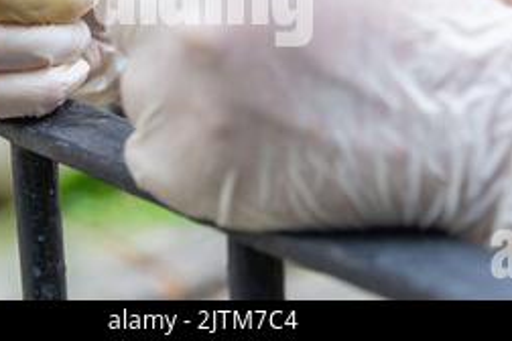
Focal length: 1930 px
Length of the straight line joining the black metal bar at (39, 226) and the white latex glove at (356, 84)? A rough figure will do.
197 mm

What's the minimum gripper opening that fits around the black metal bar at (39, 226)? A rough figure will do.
15 mm

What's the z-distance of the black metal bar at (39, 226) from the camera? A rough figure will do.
677 mm

